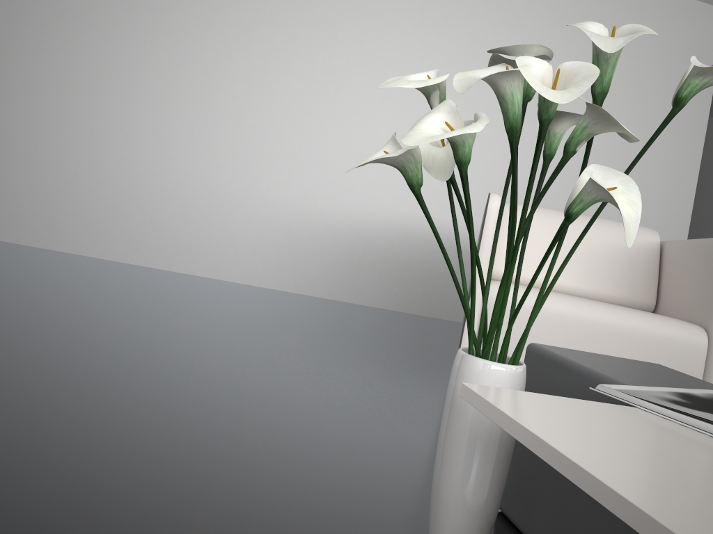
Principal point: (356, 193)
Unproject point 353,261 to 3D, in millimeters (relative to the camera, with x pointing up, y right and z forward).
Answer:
(-414, -19, 3752)

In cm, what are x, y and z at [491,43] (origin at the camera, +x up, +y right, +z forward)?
(97, 88, 397)

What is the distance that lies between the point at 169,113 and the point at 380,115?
1.25 meters

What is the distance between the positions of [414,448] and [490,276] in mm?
623

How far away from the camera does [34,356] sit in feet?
4.86

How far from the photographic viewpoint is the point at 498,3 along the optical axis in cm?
398

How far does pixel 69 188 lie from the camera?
3.41m

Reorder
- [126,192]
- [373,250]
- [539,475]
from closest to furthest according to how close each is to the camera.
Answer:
1. [539,475]
2. [126,192]
3. [373,250]

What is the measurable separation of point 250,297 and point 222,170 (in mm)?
840

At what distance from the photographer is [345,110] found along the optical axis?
375cm

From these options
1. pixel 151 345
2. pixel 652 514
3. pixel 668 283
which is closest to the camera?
pixel 652 514

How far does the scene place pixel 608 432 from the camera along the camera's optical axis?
0.60 m

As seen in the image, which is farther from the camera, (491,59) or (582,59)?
(582,59)

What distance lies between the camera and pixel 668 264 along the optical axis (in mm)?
2319

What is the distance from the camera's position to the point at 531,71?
0.66 m

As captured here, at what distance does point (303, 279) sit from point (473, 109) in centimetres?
153

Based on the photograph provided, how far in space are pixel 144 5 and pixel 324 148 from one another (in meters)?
1.31

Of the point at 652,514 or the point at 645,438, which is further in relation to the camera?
the point at 645,438

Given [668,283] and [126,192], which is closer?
[668,283]

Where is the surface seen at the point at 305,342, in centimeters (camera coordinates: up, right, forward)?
(-56, -19, 230)

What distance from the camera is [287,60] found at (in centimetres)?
368

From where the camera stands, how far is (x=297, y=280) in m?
3.68

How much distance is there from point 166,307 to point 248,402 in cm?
107
